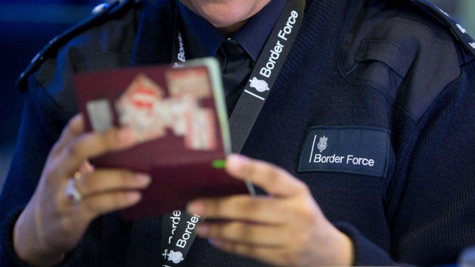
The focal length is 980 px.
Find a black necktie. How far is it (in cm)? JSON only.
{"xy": [234, 66], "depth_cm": 117.4}
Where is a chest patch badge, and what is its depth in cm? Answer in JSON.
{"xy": [346, 150], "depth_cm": 112.0}
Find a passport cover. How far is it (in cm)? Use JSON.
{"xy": [163, 130], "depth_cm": 82.8}
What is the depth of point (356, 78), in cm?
115.2
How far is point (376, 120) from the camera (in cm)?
112.2
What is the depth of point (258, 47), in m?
1.164
